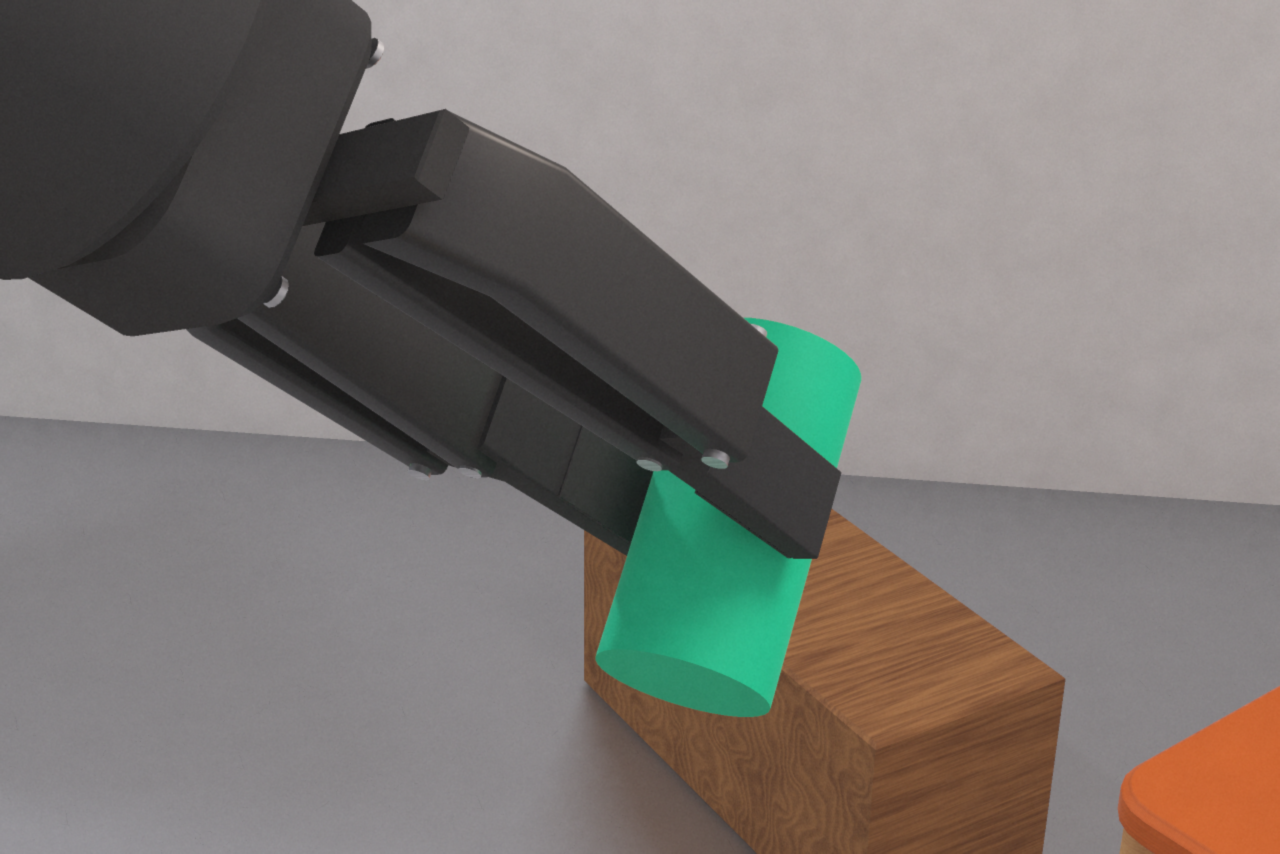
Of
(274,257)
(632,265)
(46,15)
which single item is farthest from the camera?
(632,265)

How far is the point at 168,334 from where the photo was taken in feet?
8.710

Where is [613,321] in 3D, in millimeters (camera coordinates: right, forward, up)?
(-4, 304, 16)

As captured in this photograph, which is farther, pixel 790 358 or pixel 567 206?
pixel 790 358

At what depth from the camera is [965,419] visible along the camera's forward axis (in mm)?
2562

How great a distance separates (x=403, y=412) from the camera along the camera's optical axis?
1.158 feet

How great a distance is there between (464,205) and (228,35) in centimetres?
4.3

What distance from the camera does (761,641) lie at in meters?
0.366

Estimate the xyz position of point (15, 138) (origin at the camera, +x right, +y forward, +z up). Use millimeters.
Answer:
(-81, 256, 38)

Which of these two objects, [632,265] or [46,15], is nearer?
[46,15]

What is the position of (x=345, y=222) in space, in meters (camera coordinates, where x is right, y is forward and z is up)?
(-0.045, 0.297, 0.031)

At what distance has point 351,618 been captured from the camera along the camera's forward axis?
7.524 ft

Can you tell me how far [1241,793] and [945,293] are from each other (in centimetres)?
127.9

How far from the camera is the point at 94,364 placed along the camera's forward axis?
269.0 centimetres

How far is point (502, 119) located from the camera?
96.71 inches

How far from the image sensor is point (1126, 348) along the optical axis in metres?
2.489

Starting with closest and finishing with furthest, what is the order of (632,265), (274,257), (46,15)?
1. (46,15)
2. (274,257)
3. (632,265)

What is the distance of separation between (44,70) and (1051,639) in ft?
6.933

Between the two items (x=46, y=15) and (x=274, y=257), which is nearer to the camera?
(x=46, y=15)

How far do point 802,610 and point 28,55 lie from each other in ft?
5.442

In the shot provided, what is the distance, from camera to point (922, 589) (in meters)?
1.914

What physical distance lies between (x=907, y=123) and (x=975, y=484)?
0.506m

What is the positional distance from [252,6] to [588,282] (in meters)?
0.065
